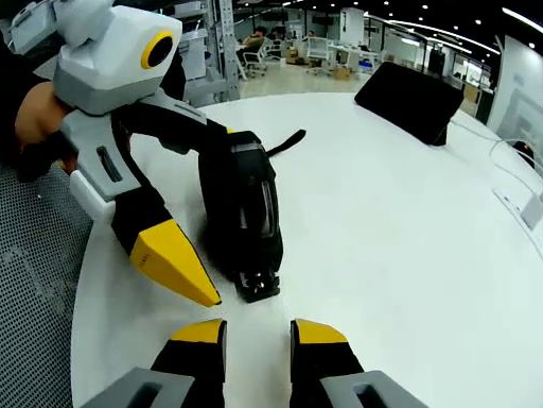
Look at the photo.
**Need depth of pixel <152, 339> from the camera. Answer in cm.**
12.3 cm

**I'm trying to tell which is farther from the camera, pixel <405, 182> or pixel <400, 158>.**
pixel <400, 158>

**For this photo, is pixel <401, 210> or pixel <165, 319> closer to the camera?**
pixel <165, 319>

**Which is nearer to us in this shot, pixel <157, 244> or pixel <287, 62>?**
pixel <157, 244>

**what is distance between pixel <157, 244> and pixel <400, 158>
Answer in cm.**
30.7 cm

